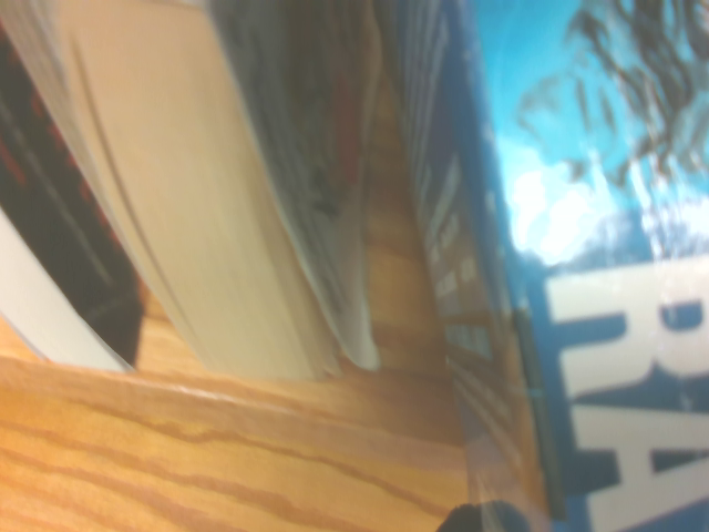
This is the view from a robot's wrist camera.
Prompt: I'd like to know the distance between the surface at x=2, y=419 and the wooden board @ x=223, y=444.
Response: about 15.6 cm

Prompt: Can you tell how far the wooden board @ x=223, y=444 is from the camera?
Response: about 50.5 cm

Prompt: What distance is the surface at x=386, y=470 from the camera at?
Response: about 51.9 cm

